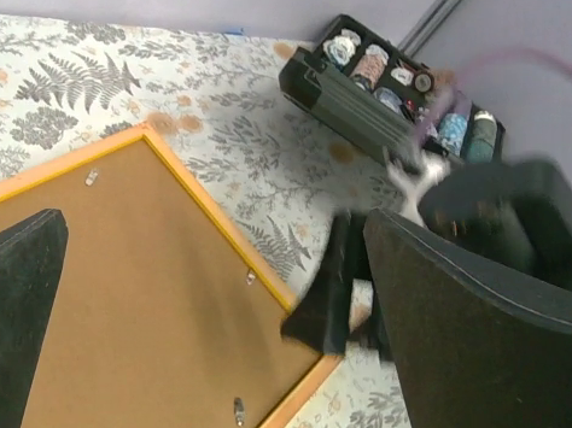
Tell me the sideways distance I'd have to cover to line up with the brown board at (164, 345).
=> Left 2.1 inches.
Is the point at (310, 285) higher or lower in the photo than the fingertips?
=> Lower.
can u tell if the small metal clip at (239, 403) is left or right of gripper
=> Right.
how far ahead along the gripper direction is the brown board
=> 3.4 inches.
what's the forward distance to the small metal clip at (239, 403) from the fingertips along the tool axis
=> 1.7 inches.
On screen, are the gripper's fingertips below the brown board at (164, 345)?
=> No.
